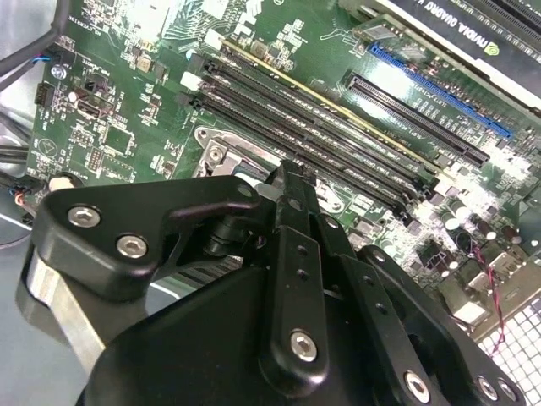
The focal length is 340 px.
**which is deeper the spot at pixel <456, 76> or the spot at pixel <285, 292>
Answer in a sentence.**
Comparing how far the spot at pixel <456, 76> and the spot at pixel <285, 292> are from the camera, the farther is the spot at pixel <456, 76>.

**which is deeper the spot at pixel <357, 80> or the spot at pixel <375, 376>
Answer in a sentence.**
Comparing how far the spot at pixel <357, 80> and the spot at pixel <375, 376> are from the camera, the farther is the spot at pixel <357, 80>.

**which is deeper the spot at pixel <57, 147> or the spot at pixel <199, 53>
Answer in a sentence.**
Comparing how far the spot at pixel <57, 147> and the spot at pixel <199, 53> are from the camera, the farther is the spot at pixel <57, 147>.

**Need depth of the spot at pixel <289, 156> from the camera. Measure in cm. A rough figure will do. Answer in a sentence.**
The spot at pixel <289, 156> has a depth from the camera of 20 cm.

